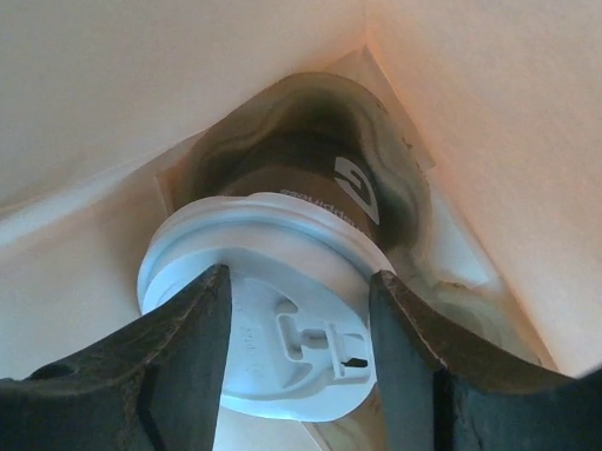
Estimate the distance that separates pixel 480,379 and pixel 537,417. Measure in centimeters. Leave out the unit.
2.4

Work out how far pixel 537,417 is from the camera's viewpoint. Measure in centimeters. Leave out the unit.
4.6

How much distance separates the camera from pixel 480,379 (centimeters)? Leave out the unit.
7.0

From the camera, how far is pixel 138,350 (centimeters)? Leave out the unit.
8.6

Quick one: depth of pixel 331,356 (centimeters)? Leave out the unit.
16.1

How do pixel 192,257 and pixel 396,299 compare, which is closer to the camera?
pixel 396,299

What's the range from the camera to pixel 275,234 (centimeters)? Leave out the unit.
15.3

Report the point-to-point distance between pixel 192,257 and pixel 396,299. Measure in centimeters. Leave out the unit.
7.1

